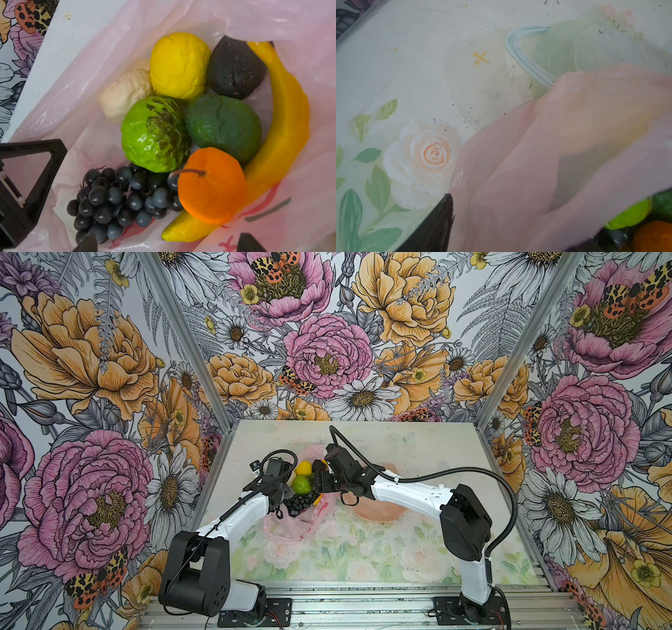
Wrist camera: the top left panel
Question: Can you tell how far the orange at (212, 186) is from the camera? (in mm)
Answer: The orange at (212, 186) sits about 147 mm away.

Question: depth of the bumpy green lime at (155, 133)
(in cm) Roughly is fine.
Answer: Depth: 18 cm.

